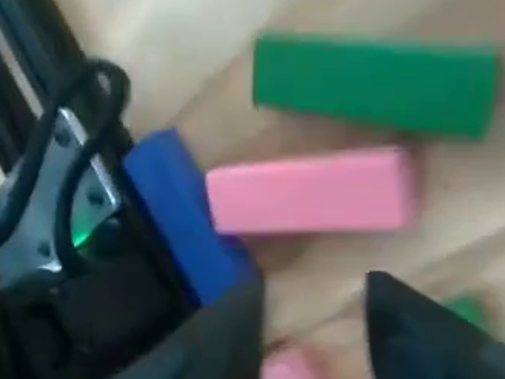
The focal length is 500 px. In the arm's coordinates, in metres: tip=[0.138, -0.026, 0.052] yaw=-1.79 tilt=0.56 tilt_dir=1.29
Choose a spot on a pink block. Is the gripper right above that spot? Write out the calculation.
Pink block: pixel (341, 191)
Going straight down, the gripper lands at: (415, 213)
Offset right in the picture ≈ -0.025 m
Offset up in the picture ≈ 0.004 m
Picture right, in the arm's axes = (cos(yaw), sin(yaw)) = (cos(-1.79), sin(-1.79)) = (-0.217, -0.976)
Picture up, in the arm's axes = (-sin(yaw), cos(yaw)) = (0.976, -0.217)
Move = offset right × picture right + offset up × picture up = -0.025 × (-0.217, -0.976) + 0.004 × (0.976, -0.217) = (0.009, 0.024) m
New position = tip + move = (0.138, -0.026) + (0.009, 0.024) = (0.147, -0.002) m
Distance to move = √(0.009² + 0.024²) = 0.026 m
Lined up (within 0.02 m)? 0.026 ≥ 0.02, so no
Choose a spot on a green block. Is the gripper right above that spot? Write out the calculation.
Green block: pixel (402, 87)
Going straight down, the gripper lands at: (415, 213)
Offset right in the picture ≈ -0.006 m
Offset up in the picture ≈ 0.041 m
Picture right, in the arm's axes = (cos(yaw), sin(yaw)) = (cos(-1.79), sin(-1.79)) = (-0.217, -0.976)
Picture up, in the arm's axes = (-sin(yaw), cos(yaw)) = (0.976, -0.217)
Move = offset right × picture right + offset up × picture up = -0.006 × (-0.217, -0.976) + 0.041 × (0.976, -0.217) = (0.041, -0.003) m
New position = tip + move = (0.138, -0.026) + (0.041, -0.003) = (0.179, -0.029) m
Distance to move = √(0.041² + (-0.003)²) = 0.041 m
Lined up (within 0.02 m)? 0.041 ≥ 0.02, so no
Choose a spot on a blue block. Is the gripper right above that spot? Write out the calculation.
Blue block: pixel (211, 256)
Going straight down, the gripper lands at: (415, 213)
Offset right in the picture ≈ -0.080 m
Offset up in the picture ≈ -0.031 m
Picture right, in the arm's axes = (cos(yaw), sin(yaw)) = (cos(-1.79), sin(-1.79)) = (-0.217, -0.976)
Picture up, in the arm's axes = (-sin(yaw), cos(yaw)) = (0.976, -0.217)
Move = offset right × picture right + offset up × picture up = -0.080 × (-0.217, -0.976) + (-0.031) × (0.976, -0.217) = (-0.013, 0.085) m
New position = tip + move = (0.138, -0.026) + (-0.013, 0.085) = (0.125, 0.059) m
Distance to move = √((-0.013)² + 0.085²) = 0.086 m
Lined up (within 0.02 m)? 0.086 ≥ 0.02, so no
